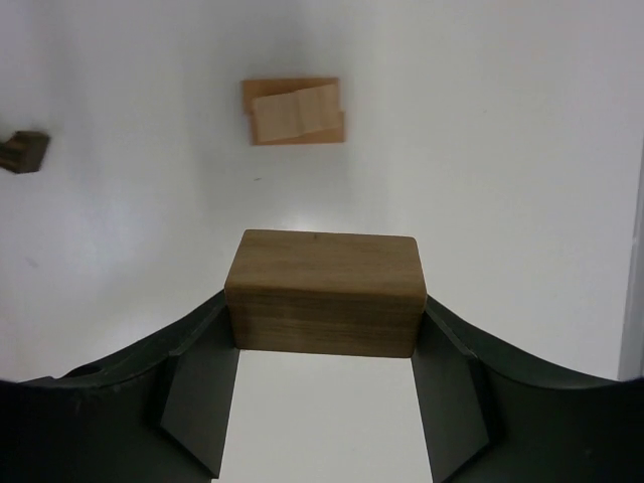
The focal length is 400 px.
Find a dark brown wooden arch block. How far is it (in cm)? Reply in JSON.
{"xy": [307, 292], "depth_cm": 11.6}
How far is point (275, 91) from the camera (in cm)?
30.2
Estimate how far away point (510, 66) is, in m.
0.33
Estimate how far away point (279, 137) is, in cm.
30.9
